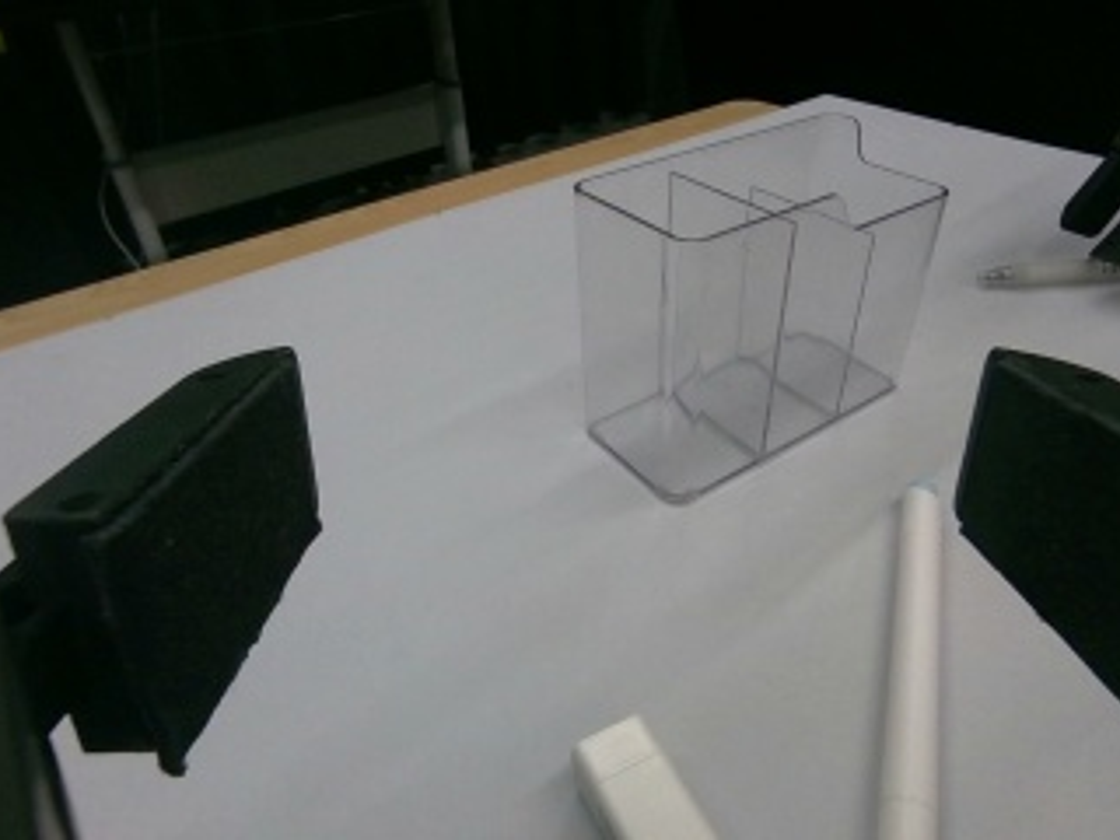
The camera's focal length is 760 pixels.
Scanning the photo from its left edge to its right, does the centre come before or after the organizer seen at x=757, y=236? before
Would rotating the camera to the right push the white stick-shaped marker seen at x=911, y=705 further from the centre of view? no
